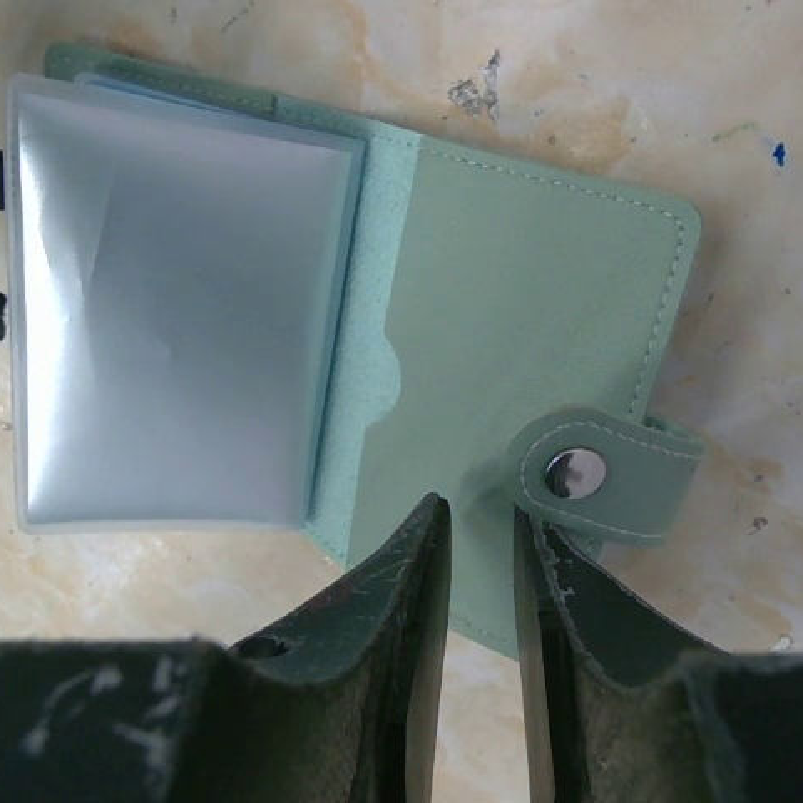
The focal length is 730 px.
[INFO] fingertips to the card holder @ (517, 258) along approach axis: 3.8 centimetres
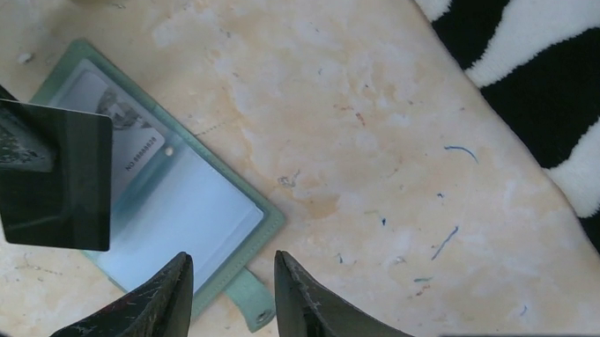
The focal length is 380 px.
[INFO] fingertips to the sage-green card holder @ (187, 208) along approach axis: 6.5 centimetres
